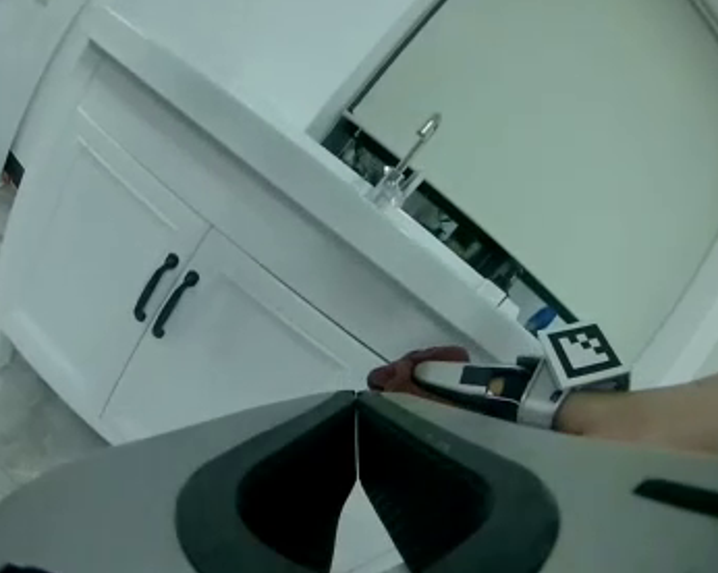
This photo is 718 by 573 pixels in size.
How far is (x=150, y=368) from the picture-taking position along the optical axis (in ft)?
1.336

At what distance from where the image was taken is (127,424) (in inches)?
17.43

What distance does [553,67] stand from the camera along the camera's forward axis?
2.632 ft

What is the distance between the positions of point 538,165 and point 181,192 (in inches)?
39.31

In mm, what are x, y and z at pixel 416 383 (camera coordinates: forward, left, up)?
(300, -55, -94)

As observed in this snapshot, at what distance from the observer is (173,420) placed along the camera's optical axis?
43.3 cm

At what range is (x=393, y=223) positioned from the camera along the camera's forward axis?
0.310 meters

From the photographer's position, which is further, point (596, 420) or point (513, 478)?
point (596, 420)

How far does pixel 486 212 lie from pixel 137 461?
100.8cm

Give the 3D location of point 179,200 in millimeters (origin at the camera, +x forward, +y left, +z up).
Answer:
(339, 220, 101)

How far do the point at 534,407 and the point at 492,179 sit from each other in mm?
838

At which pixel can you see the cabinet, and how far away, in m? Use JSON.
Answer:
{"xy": [200, 320], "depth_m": 0.383}

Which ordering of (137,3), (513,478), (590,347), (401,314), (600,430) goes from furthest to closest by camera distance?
(137,3)
(401,314)
(590,347)
(600,430)
(513,478)

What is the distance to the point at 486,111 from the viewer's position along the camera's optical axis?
0.849 m

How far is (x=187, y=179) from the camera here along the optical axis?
0.330 m

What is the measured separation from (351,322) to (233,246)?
0.556 ft

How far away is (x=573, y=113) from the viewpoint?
32.78 inches

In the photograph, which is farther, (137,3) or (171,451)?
(137,3)
